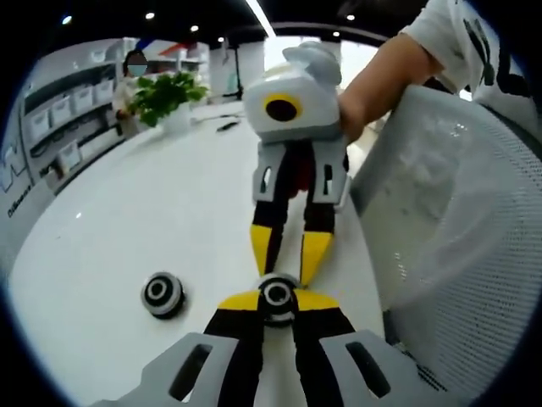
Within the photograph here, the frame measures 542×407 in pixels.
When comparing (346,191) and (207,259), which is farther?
(207,259)

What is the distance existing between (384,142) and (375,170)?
0.046 meters

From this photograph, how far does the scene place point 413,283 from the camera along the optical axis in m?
0.132

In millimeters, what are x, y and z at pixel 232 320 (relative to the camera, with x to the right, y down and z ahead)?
(-20, 52, 70)

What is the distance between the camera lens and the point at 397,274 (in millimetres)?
156

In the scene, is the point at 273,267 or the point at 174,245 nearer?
the point at 273,267

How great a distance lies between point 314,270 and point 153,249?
18.1cm

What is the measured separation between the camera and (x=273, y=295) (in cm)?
12.4

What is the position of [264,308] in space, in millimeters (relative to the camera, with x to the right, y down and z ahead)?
(-8, 72, 115)

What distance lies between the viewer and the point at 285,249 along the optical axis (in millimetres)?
178

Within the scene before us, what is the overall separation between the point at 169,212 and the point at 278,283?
192mm

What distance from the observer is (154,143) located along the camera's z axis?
0.580 metres

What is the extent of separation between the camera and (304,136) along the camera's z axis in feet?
0.483

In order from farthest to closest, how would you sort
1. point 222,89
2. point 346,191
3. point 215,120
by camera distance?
point 222,89
point 215,120
point 346,191

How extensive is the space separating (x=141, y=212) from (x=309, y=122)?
0.275 m

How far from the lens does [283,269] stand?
16.0cm

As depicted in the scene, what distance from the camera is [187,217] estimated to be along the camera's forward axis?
22.0 cm

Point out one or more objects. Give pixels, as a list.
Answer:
- white mesh chair (449, 220)
